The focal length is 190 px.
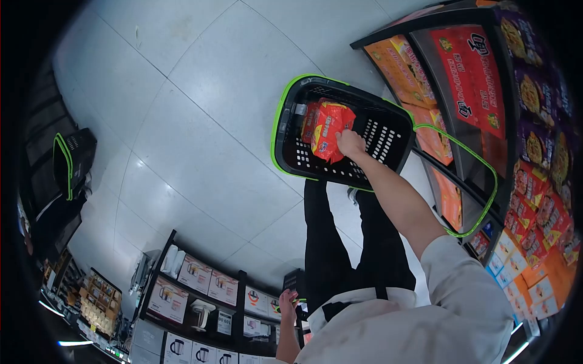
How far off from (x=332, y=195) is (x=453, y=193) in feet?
3.194

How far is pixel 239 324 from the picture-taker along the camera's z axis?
131.6 centimetres

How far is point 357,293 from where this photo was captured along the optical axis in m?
0.457

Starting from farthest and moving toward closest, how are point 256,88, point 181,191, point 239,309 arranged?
point 239,309 → point 181,191 → point 256,88

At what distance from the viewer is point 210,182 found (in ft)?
3.774

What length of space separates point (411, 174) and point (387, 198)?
3.643 ft

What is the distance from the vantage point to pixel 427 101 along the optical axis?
58.5cm

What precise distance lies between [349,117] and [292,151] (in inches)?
12.73

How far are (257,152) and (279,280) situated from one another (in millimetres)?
1639

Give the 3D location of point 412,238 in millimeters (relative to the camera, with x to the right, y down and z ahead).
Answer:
(186, 75, 270)

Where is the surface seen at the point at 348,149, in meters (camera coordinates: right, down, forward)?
(0.125, -0.123, 0.488)

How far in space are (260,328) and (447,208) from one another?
6.969ft

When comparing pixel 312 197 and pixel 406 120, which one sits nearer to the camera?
pixel 406 120

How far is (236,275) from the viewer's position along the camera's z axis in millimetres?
1770

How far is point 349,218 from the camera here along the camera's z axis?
139.3 centimetres

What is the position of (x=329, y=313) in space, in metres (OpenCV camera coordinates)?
(0.076, 0.337, 0.444)

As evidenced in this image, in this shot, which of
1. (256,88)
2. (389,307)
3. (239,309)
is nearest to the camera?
(389,307)

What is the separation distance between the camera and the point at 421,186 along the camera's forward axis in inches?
50.26

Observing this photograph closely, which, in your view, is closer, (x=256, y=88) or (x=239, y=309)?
(x=256, y=88)

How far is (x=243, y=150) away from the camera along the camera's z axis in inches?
41.88

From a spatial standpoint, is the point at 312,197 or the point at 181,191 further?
the point at 181,191

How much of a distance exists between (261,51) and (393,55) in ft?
2.171

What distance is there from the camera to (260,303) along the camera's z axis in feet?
5.634
